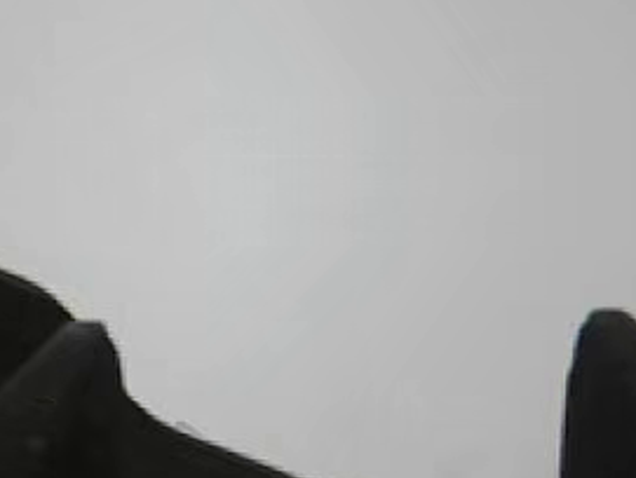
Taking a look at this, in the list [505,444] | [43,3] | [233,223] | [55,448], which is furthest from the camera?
[43,3]

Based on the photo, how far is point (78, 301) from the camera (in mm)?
334

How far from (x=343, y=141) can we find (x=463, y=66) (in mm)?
45

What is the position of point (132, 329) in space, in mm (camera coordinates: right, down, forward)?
(-52, 25, 329)

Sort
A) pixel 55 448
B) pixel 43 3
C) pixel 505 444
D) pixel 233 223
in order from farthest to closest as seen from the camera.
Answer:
pixel 43 3 → pixel 233 223 → pixel 505 444 → pixel 55 448

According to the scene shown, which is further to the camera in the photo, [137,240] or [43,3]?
[43,3]

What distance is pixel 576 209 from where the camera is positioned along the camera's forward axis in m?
0.331

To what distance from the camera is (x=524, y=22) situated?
13.96 inches

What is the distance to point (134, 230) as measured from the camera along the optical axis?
0.340 metres

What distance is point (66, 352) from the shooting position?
0.361 ft

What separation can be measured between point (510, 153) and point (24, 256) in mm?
145

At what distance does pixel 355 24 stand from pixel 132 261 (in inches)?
3.98

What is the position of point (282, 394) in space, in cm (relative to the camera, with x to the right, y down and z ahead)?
(-1.0, 4.3, 31.9)

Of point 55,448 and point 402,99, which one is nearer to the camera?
point 55,448

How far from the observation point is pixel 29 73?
1.183ft

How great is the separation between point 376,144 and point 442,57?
36 mm

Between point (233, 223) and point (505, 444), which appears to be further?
point (233, 223)

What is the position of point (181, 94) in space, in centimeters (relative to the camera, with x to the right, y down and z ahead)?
(-4.2, -4.5, 35.4)

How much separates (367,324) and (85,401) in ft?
0.732

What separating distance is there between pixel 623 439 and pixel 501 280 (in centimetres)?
22.7

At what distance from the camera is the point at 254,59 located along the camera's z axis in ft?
1.170

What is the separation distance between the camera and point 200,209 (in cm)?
34.0

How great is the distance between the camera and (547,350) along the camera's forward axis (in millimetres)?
318
